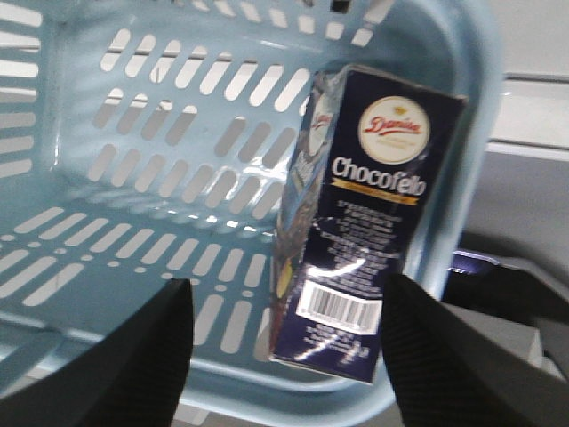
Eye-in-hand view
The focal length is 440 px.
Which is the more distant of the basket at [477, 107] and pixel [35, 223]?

pixel [35, 223]

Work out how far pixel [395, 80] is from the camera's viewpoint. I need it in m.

~0.161 meters

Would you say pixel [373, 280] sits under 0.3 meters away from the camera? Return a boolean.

true

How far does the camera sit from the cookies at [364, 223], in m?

~0.174 meters

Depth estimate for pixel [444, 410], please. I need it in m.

~0.079 meters

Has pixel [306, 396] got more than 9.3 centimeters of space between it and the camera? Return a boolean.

true

